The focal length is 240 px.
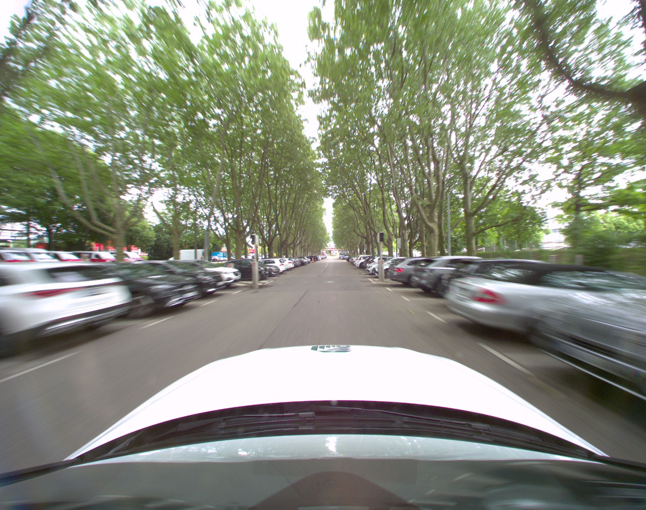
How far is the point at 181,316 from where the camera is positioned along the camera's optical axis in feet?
21.7

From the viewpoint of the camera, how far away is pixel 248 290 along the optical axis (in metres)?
11.3

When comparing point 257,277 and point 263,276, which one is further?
point 263,276

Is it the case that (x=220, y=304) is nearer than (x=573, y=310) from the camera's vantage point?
No

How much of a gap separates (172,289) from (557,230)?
2078cm

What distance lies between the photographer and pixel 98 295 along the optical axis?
16.3 feet

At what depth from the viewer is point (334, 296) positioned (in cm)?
895

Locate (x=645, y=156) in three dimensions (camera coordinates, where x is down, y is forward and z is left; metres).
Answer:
(-2.25, 5.63, -7.41)

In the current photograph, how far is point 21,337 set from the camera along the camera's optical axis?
411cm

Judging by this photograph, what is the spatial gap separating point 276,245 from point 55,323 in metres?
72.2

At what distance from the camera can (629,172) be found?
2336 cm

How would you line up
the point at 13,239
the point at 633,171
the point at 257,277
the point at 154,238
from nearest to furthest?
the point at 257,277 → the point at 633,171 → the point at 13,239 → the point at 154,238

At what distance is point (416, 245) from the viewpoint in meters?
49.3

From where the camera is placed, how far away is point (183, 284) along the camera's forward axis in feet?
23.9

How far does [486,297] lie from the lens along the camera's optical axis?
4.28 m

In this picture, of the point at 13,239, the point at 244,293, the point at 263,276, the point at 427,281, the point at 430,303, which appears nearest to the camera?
the point at 430,303

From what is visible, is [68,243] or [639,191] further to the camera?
[68,243]

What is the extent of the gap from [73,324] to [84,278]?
34.7 inches

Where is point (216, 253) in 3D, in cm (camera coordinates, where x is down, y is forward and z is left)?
(6, 6935, 3195)

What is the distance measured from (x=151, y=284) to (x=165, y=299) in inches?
21.0

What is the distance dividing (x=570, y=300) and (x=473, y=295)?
167 cm

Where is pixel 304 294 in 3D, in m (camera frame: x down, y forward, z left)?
(1.59, 9.51, 0.89)

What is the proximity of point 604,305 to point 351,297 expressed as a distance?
6673 mm
